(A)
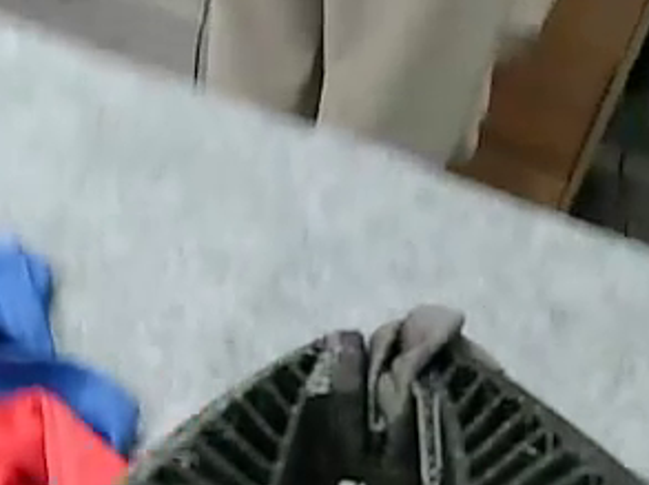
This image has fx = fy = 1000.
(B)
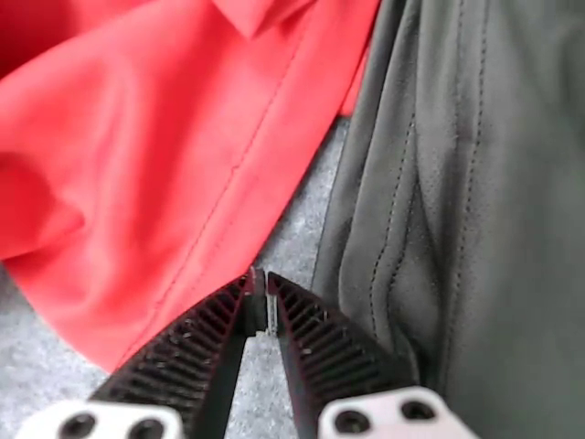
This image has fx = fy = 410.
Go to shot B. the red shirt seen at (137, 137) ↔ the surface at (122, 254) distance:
3.3 cm
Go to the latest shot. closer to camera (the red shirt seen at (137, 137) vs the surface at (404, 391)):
the surface at (404, 391)
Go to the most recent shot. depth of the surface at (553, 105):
11.6 cm
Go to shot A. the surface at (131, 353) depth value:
53.6 cm
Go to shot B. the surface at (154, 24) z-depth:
9.5 cm
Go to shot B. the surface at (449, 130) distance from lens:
12.0 cm
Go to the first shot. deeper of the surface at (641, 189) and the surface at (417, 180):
the surface at (641, 189)
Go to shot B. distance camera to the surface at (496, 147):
11.9 cm
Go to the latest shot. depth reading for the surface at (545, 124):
11.7 cm
